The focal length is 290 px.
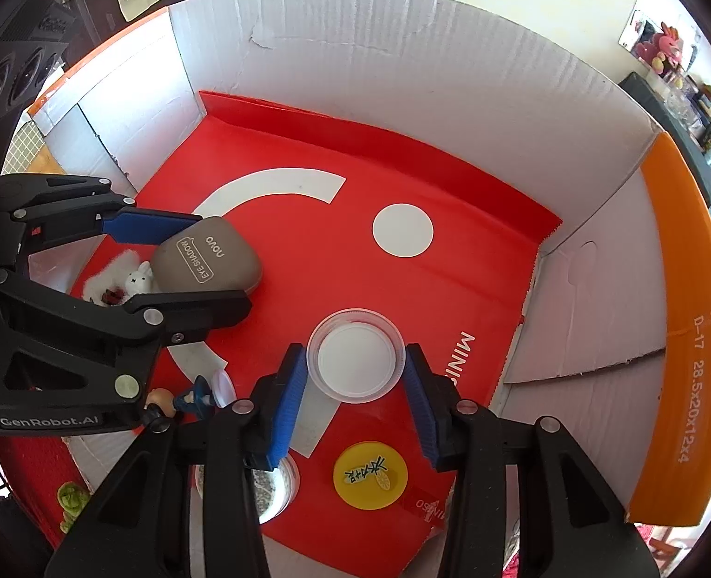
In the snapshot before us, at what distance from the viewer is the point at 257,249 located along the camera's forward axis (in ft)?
0.473

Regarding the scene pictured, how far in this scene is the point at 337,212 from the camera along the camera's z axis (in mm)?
152

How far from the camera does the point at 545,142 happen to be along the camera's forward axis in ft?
0.310

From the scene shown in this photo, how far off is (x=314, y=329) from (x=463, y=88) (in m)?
0.128

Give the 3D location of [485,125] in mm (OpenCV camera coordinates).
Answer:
(60, -74, 107)

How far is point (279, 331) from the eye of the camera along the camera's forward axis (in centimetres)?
13.0

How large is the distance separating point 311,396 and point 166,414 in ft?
0.219

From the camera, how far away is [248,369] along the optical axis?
123mm

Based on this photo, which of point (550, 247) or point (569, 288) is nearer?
point (569, 288)

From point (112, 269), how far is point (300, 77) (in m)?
0.153

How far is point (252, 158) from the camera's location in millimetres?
164

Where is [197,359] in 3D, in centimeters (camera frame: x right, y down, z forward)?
(-7.7, 3.5, 12.2)

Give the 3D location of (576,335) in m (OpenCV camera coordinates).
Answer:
(0.087, 0.019, 0.088)

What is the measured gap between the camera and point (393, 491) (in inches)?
3.56

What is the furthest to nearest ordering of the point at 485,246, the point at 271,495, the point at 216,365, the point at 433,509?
the point at 485,246 > the point at 216,365 > the point at 433,509 > the point at 271,495

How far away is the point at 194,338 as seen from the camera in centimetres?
9.1

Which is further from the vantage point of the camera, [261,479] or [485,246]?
[485,246]

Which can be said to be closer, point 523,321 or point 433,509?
point 433,509

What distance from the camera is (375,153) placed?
6.02 inches

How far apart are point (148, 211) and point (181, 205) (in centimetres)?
4.6

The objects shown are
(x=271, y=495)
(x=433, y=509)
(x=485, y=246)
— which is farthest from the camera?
(x=485, y=246)

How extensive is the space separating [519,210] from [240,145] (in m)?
0.180

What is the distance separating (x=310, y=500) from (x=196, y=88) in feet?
0.883
